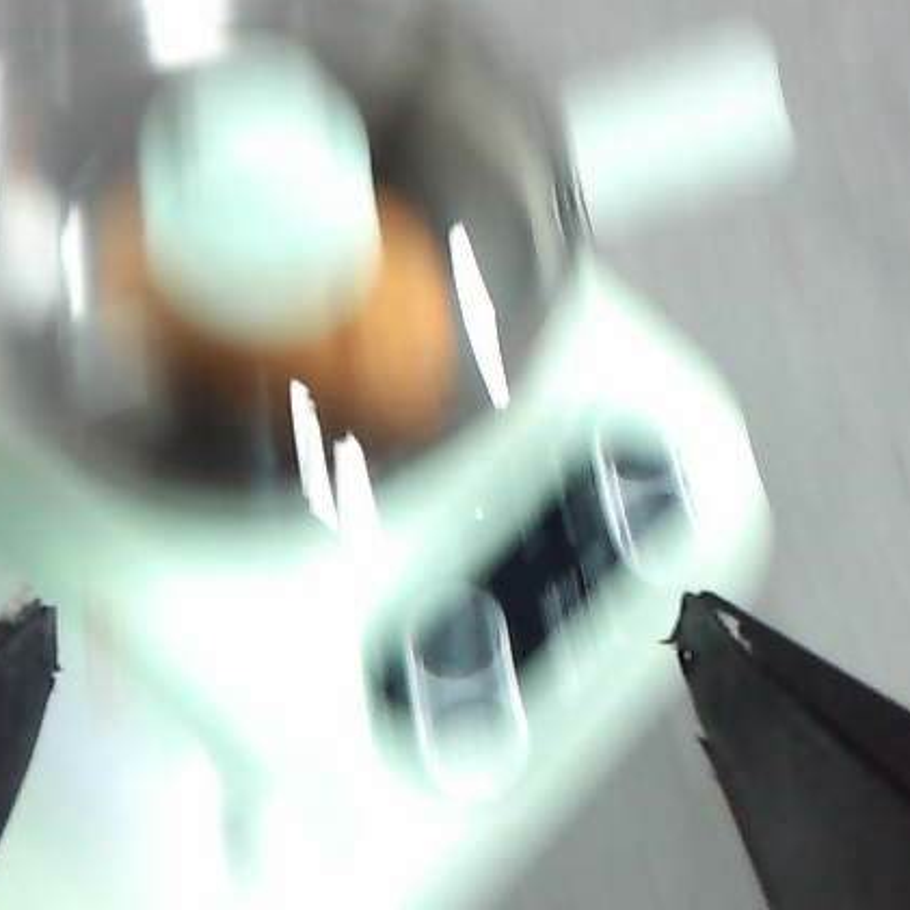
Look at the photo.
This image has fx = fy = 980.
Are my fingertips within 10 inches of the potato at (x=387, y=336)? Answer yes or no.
yes
